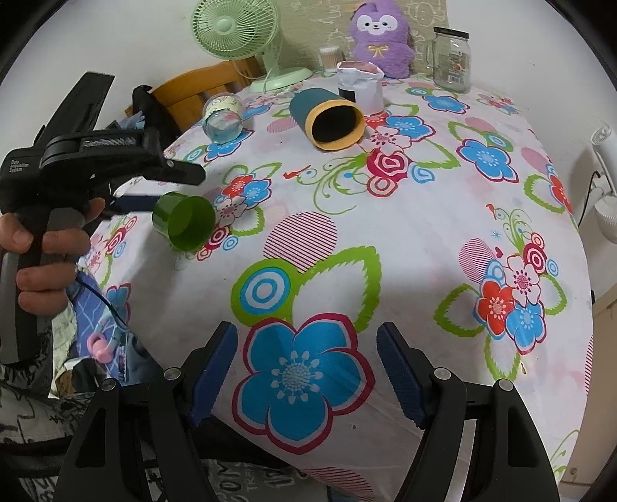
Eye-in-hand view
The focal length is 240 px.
Which of point <276, 301> and point <243, 76> is at the front, depth-wise? Reply in plain English.
Between point <276, 301> and point <243, 76>, the one more in the foreground is point <276, 301>.
How far into the scene is point <395, 431>, counting from the camera? Report lengths in meters. Reply in plain English.
Point <395, 431> sits 0.102 meters from the camera.
Checking: how far is point <339, 410> from my camera right now? Report lengths in meters. Reply in plain English.
Along the camera's viewing axis, point <339, 410> is 0.117 meters out.
In three-dimensional space, how far apart are point <276, 301> and point <271, 413>? Report lengths in meters. Reply in plain English.
A string stretched from point <276, 301> to point <271, 413> would measure 0.077 meters.
